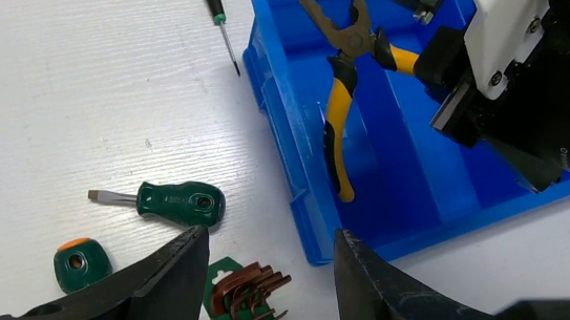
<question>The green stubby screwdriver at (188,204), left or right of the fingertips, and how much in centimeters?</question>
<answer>left: 6.1 cm</answer>
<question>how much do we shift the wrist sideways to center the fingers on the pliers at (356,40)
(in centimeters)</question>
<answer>right: 4.6 cm</answer>
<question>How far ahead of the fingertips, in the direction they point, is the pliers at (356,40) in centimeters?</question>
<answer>13.7 cm</answer>
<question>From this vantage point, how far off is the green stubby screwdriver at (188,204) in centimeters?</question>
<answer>28.5 cm</answer>
